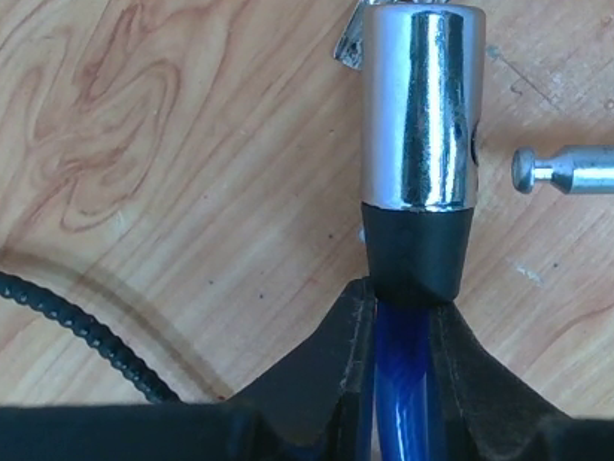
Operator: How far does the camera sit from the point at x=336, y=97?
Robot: Roughly 14 cm from the viewpoint.
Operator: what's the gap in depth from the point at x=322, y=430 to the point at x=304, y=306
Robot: I'd say 9 cm.
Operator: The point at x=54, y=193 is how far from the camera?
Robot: About 16 cm.
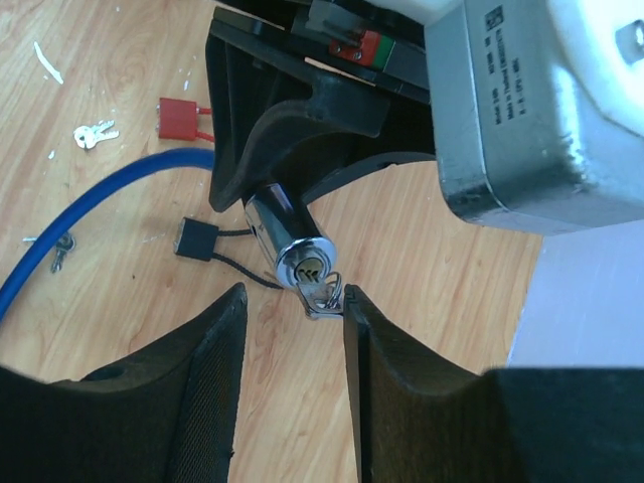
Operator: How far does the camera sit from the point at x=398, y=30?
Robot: Roughly 10 cm from the viewpoint.
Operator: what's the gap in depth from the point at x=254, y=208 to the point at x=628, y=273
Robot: I'd say 31 cm.
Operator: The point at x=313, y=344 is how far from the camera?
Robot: About 45 cm.
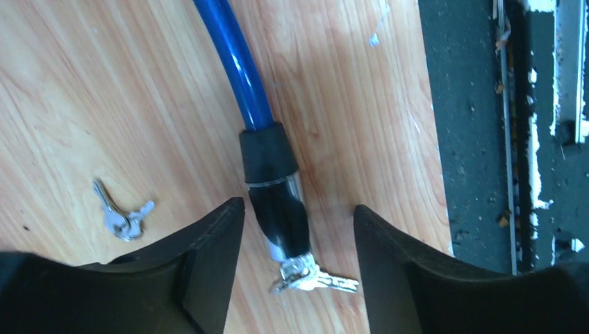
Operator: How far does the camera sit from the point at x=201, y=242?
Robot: Roughly 9 cm from the viewpoint.
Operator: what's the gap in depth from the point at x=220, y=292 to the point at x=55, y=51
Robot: I'd say 2 cm.
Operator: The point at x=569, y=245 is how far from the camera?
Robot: About 15 cm.
